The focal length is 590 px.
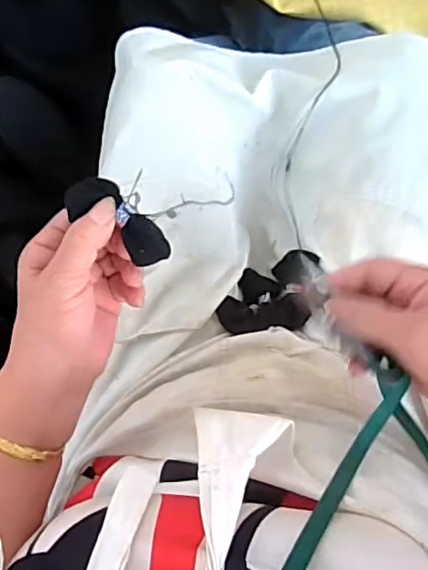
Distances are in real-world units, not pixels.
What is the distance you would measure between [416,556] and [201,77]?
0.462 meters

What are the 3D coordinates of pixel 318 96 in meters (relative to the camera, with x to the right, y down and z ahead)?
(0.093, -0.169, 0.572)

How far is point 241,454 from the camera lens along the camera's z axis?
29.5 cm

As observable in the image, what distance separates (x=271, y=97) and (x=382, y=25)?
15.2 centimetres

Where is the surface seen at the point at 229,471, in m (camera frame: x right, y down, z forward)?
(0.008, 0.093, 0.283)

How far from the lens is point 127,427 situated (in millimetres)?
432

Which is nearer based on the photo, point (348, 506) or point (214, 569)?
point (214, 569)

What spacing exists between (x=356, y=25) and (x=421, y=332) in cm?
40.8

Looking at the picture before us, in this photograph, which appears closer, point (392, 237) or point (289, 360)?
point (289, 360)

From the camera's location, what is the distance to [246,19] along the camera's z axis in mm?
747

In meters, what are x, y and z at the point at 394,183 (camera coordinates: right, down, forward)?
(0.154, -0.085, 0.539)

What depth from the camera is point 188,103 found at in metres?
0.575

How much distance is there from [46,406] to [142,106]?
32.4 centimetres

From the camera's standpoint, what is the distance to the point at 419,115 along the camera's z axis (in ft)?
1.804

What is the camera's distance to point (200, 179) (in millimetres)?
573

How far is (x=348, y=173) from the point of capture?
0.554 meters

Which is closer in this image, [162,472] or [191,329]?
[162,472]

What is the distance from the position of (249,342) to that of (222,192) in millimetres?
159

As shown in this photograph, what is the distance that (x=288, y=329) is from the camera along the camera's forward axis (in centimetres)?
52.2

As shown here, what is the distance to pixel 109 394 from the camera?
0.500m

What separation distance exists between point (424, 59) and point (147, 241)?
0.358m

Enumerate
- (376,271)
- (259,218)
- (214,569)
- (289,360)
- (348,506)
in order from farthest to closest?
(259,218), (289,360), (376,271), (348,506), (214,569)

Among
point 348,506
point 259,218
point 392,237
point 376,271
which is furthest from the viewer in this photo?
point 259,218
